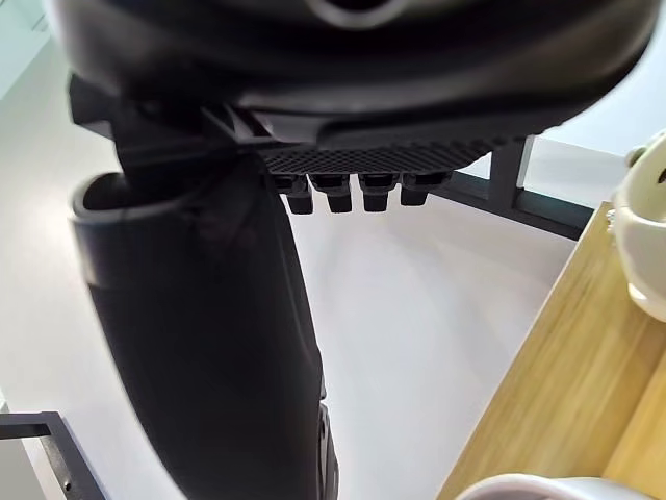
### i need the depth for the cream slipper at [645, 230]
[inches] Reply in plain English.
In this image, the depth of the cream slipper at [645, 230] is roughly 5.3 in.

### Is the spot at pixel [467, 291] in front of the spot at pixel [645, 371], as seen from the camera? Answer yes or no.
no

### The spot at pixel [582, 286] is less than 14 in from camera, true? Answer yes or no.
yes

### ok so the spot at pixel [420, 79] and the spot at pixel [571, 404], which one is further away from the camera in this shot
Reply in plain English.
Between the spot at pixel [571, 404] and the spot at pixel [420, 79], the one that lies farther from the camera is the spot at pixel [571, 404].

